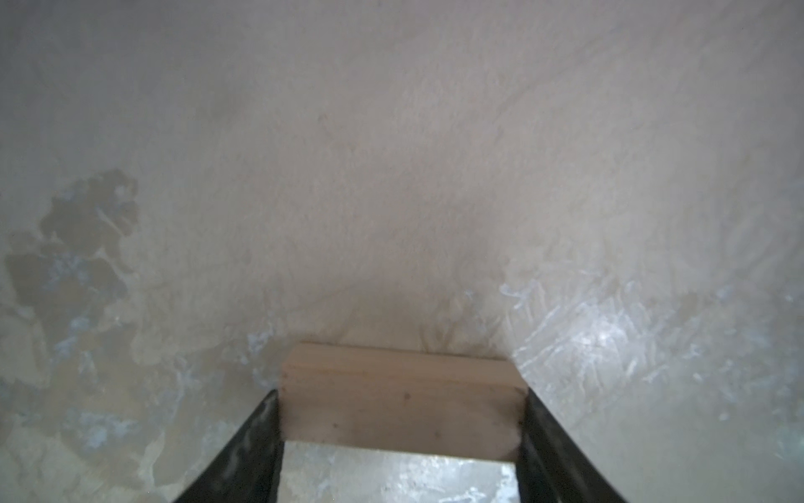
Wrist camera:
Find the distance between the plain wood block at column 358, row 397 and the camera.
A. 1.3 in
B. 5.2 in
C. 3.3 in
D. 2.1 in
C

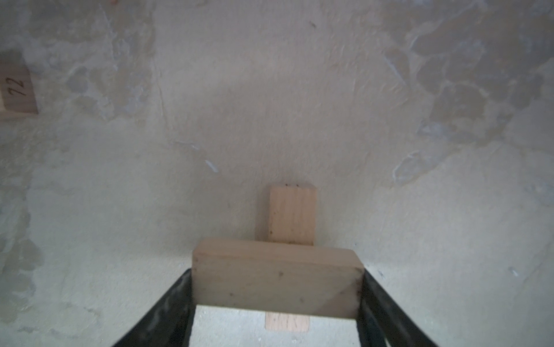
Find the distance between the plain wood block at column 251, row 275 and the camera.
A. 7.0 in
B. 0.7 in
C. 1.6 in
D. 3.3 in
D

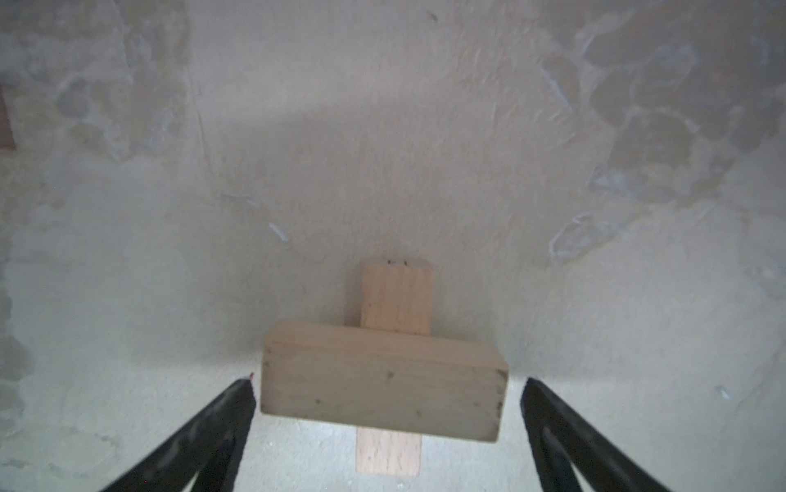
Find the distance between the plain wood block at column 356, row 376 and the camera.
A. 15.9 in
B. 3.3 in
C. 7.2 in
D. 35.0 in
B

